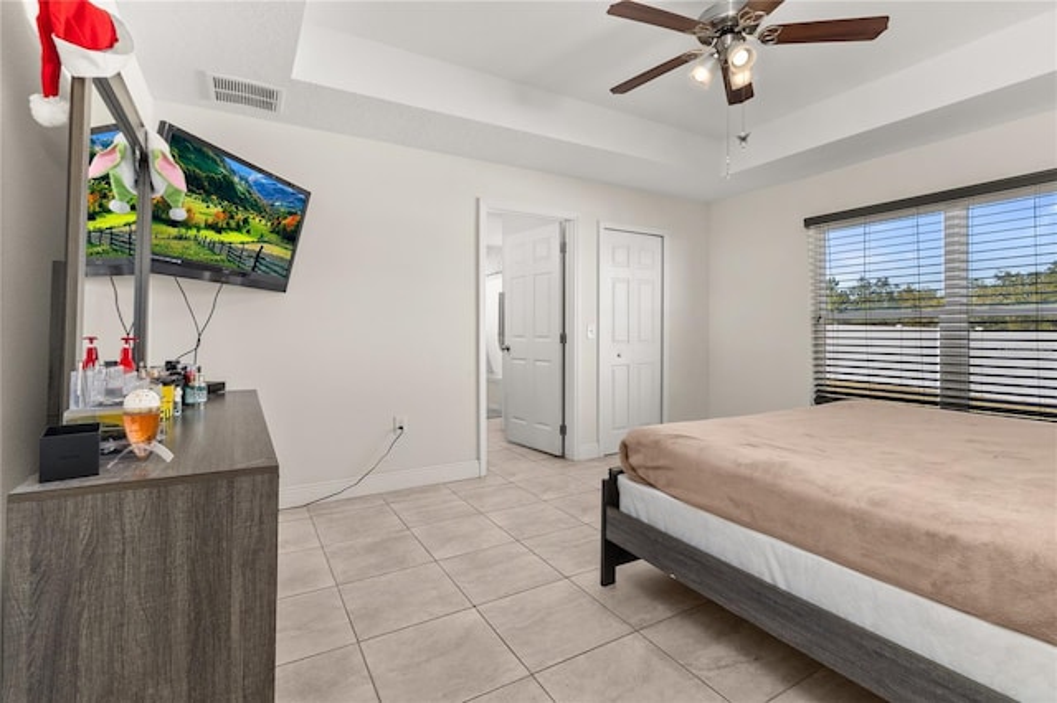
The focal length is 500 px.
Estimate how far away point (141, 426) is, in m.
1.11
